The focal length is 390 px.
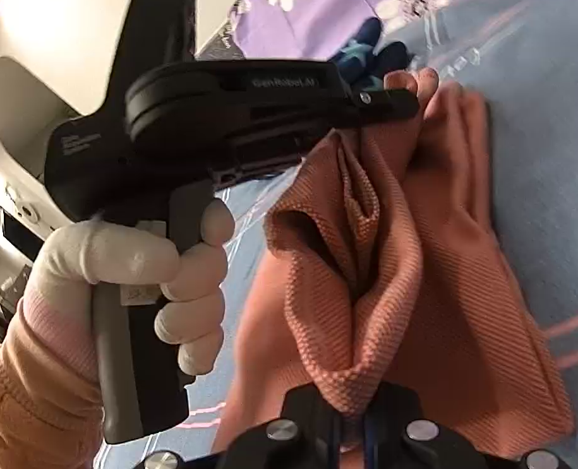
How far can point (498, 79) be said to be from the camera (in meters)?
0.233

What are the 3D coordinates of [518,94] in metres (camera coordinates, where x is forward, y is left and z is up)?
(0.204, -0.142, 0.093)

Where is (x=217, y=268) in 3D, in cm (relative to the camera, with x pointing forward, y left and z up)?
(16.1, 3.0, -1.4)

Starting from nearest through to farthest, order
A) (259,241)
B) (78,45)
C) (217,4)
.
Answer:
(259,241)
(217,4)
(78,45)

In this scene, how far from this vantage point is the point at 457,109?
220mm

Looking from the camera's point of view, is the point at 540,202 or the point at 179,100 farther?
the point at 540,202

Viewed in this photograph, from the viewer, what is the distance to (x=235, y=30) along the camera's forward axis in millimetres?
1246

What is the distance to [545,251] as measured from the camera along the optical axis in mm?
129

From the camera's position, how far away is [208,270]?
0.158 metres

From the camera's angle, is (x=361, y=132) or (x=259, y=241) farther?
(x=259, y=241)

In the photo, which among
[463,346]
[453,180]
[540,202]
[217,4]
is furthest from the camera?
[217,4]

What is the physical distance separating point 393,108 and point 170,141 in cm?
11.3

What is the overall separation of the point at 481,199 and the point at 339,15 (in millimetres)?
1008

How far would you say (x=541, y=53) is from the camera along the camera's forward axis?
20.2 centimetres

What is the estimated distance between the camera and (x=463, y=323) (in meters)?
0.126

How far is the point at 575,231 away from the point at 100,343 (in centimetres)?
19.7

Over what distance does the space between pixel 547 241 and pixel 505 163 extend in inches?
2.56

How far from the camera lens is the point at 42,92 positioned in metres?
2.996

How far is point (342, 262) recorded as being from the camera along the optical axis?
0.134 m

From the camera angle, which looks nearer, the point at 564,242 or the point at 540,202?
the point at 564,242

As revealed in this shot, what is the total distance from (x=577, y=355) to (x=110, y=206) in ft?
0.616

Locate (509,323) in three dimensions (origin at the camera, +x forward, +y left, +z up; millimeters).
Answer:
(110, -72, -29)

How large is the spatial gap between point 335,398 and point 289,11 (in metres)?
1.232
